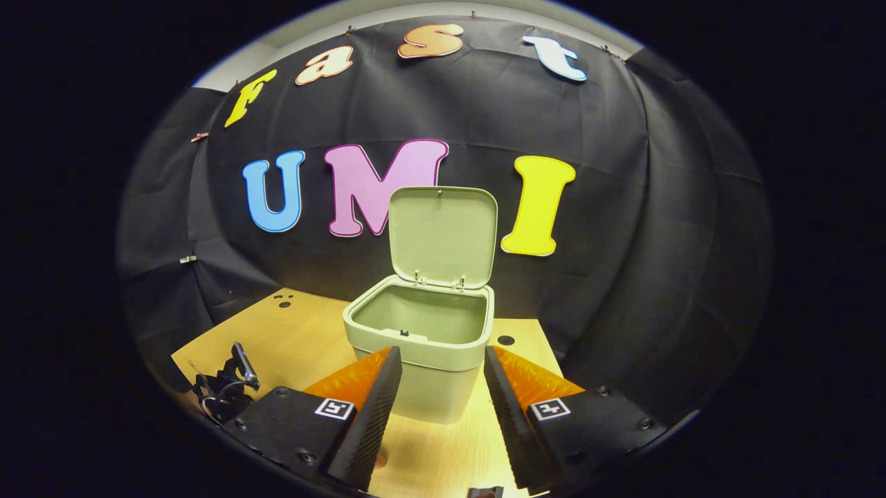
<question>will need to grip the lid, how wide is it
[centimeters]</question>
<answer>20.0 cm</answer>
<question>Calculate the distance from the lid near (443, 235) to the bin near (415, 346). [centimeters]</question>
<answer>21.7 cm</answer>
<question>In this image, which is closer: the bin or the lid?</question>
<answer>the bin</answer>
